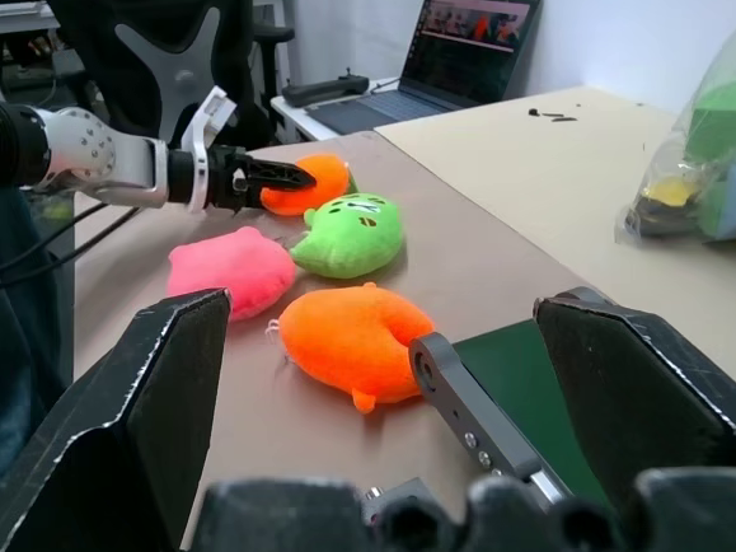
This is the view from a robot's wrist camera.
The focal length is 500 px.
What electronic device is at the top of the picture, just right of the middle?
A laptop
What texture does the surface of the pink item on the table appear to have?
Soft and fuzzy
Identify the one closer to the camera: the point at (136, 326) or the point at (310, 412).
point at (136, 326)
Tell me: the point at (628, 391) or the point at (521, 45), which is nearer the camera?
point at (628, 391)
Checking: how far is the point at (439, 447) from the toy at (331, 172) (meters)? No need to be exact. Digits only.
0.31
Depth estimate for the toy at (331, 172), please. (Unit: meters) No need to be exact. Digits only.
0.51
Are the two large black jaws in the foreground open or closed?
Open
